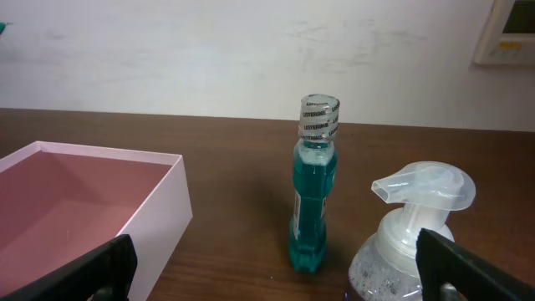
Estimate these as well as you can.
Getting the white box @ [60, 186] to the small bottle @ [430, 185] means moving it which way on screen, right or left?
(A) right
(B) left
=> A
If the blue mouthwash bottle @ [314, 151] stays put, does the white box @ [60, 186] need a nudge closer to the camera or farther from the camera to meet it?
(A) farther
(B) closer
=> B
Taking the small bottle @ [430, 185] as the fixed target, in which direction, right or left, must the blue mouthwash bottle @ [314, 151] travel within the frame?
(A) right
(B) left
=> A
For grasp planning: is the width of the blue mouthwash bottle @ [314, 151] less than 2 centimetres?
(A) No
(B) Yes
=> A
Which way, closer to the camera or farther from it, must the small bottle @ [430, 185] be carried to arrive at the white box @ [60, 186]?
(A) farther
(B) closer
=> A
